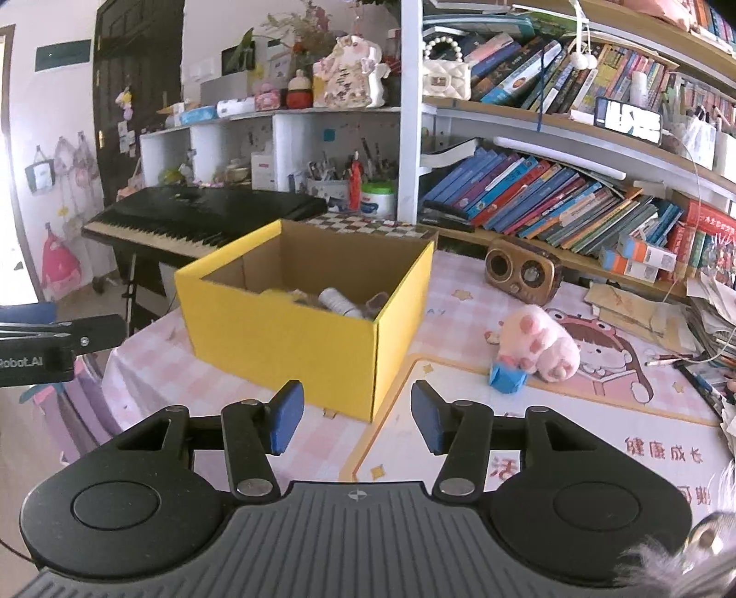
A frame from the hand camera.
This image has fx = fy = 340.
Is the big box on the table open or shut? The big box is open at the top.
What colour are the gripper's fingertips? The gripper's fingertips are blue.
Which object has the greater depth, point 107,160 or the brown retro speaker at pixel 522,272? point 107,160
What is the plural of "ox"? The plural of "ox" is "oxen".
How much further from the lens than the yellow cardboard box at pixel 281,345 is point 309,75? 44.5 cm
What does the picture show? A robot with two black and blue grippers faces a table holding a box, a soft toy and a speaker, with a keyboard and full bookshelves behind.
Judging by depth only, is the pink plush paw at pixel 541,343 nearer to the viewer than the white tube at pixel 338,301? yes
